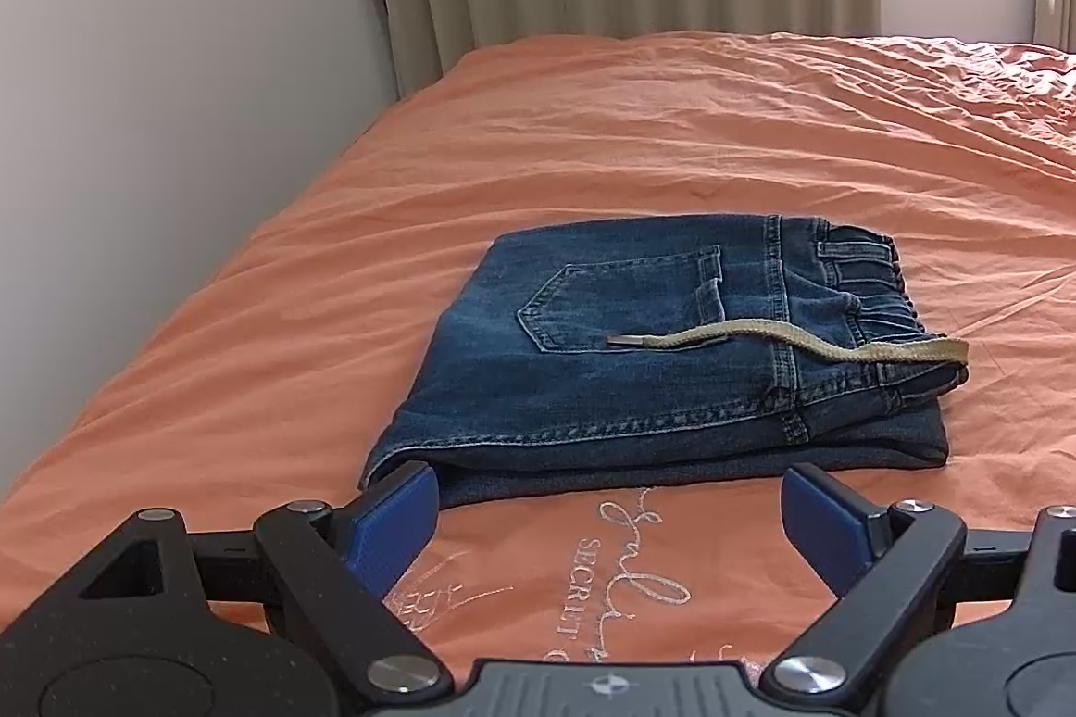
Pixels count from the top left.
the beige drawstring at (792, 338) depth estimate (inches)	15
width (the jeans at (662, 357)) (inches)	13
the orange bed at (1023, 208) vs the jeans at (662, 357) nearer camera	jeans
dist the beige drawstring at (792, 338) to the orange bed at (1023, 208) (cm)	40
